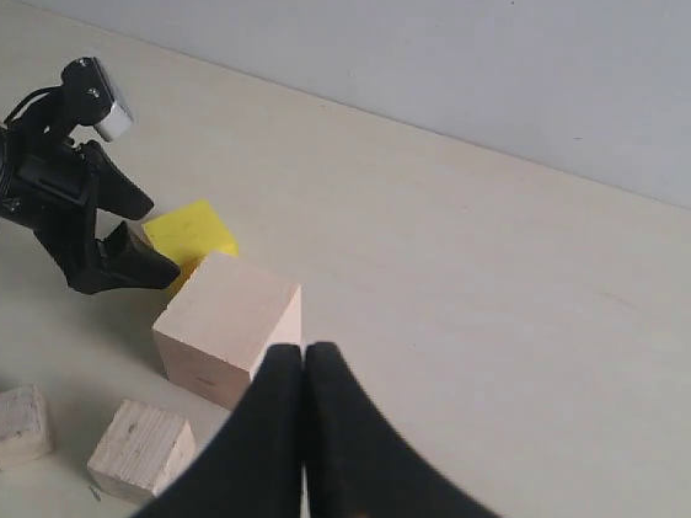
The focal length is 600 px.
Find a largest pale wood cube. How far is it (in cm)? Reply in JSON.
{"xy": [236, 308], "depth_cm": 43.7}
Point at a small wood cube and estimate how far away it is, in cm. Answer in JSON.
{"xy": [145, 447], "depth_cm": 40.4}
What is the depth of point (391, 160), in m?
0.660
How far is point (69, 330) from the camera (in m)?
0.522
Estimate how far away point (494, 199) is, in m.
0.618
